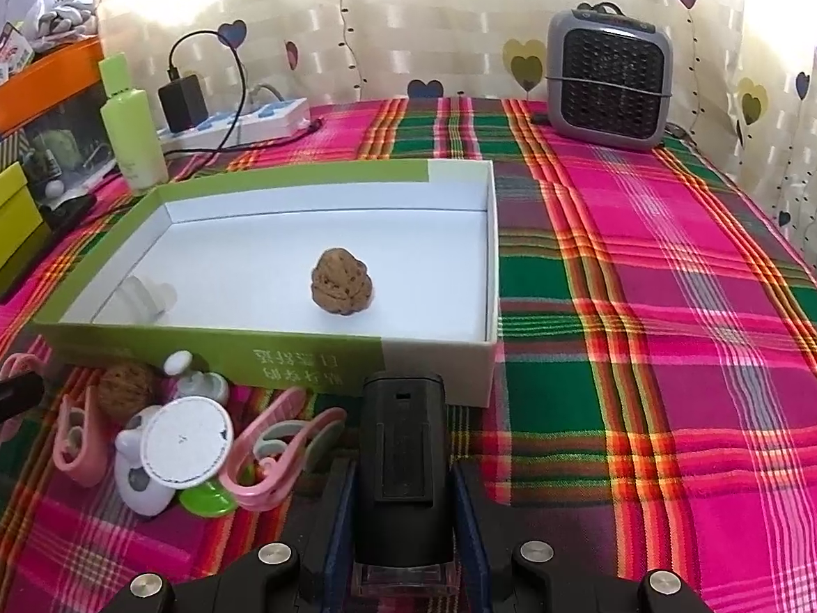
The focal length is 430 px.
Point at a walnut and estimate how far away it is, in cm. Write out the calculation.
Pixel: (338, 284)
Edge pixels: (341, 248), (341, 313)
Apparent size = 313 - 248 = 65 px
Physical size ≈ 2.9 cm
Distance = focal length · physical size / apparent size = 430 · 2.9 / 65 = 19.2 cm
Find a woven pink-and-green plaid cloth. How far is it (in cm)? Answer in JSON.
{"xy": [687, 413], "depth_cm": 14.7}
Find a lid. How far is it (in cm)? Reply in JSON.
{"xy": [187, 438], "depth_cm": 12.4}
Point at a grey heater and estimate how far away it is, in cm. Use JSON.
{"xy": [609, 64], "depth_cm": 27.2}
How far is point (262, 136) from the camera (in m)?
0.40
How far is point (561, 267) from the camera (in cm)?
21.3
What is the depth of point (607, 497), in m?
0.13
